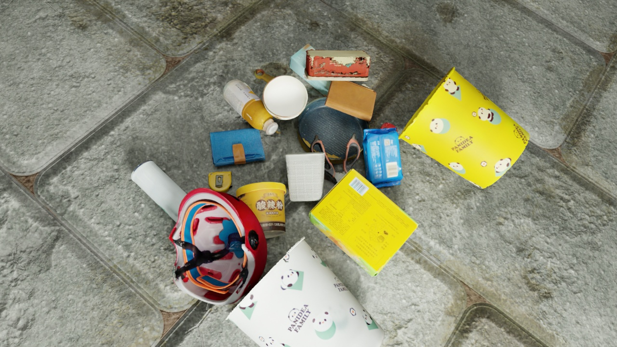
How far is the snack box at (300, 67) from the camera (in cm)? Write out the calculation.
Edges: (290, 57), (328, 91)
Real span: about 14.8 cm
Span in pixels = sqrt((328 - 290)^2 + (91 - 57)^2) = 51 px
Focal length: about 440 px
Depth = focal length * real span / span in pixels = 440 * 14.8 / 51 = 127.7 cm
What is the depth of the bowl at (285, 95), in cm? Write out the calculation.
Edges: (262, 97), (308, 97)
Real span: about 11.7 cm
Span in pixels = 308 - 262 = 46 px
Depth = focal length * real span / span in pixels = 440 * 11.7 / 46 = 111.9 cm
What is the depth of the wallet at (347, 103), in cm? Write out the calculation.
Edges: (328, 91), (373, 107)
Real span: about 13.1 cm
Span in pixels = sqrt((373 - 328)^2 + (107 - 91)^2) = 48 px
Depth = focal length * real span / span in pixels = 440 * 13.1 / 48 = 120.1 cm
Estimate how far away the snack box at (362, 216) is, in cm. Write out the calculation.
Edges: (327, 192), (396, 252)
Real span: about 21.7 cm
Span in pixels = sqrt((396 - 327)^2 + (252 - 192)^2) = 91 px
Depth = focal length * real span / span in pixels = 440 * 21.7 / 91 = 104.9 cm
